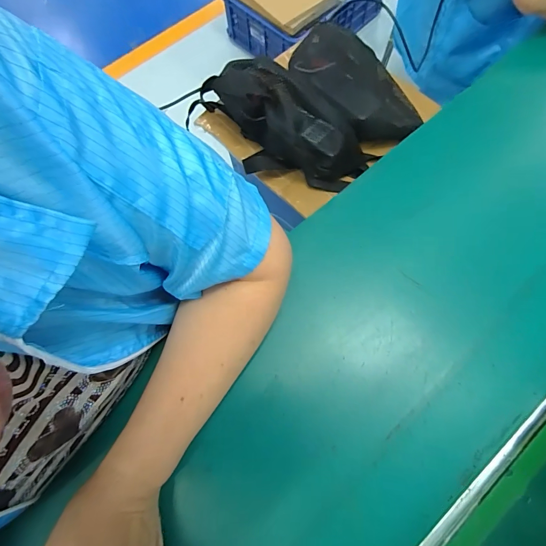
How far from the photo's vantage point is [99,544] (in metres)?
0.248

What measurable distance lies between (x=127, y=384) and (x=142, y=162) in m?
0.218

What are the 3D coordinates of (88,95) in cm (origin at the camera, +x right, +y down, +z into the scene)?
(-9.2, -8.8, 17.3)

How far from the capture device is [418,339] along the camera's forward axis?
38.2 cm

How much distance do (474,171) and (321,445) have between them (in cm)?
37.5

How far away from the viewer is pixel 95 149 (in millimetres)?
177

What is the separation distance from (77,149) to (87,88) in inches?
1.30

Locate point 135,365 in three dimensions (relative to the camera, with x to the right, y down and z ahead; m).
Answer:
(-0.127, 0.085, 0.320)

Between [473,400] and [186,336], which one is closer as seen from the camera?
[186,336]

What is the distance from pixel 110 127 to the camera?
7.18 inches

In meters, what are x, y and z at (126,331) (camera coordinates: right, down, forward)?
(-0.121, 0.048, 0.287)

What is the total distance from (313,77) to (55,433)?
2.065ft

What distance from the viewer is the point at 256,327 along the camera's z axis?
1.033 ft

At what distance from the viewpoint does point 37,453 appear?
0.850 ft

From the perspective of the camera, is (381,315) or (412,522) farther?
(381,315)

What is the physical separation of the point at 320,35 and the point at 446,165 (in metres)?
0.376

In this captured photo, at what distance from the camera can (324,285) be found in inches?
15.86

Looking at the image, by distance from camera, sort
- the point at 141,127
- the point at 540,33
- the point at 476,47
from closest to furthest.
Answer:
the point at 141,127, the point at 540,33, the point at 476,47

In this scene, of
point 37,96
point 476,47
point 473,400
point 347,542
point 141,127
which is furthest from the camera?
point 476,47

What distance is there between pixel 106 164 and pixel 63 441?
0.228 metres

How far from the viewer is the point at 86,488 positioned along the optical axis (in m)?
0.276

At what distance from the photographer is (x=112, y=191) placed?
7.45 inches

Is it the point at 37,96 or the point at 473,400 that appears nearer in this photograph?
the point at 37,96
